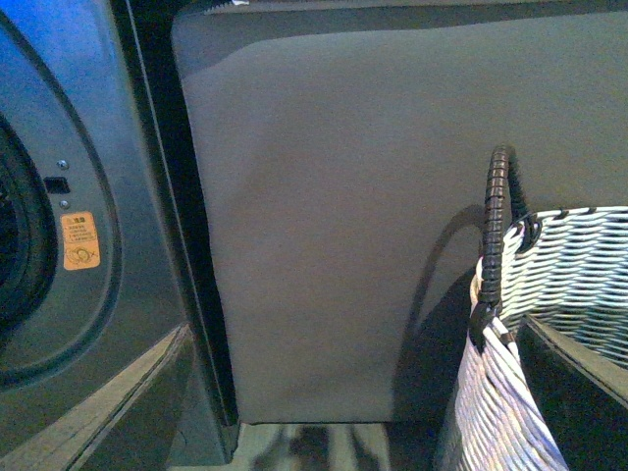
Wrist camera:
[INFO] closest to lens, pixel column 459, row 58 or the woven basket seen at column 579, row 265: pixel column 459, row 58
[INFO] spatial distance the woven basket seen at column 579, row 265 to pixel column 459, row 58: 0.251 m
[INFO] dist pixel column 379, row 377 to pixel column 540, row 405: 0.438 m
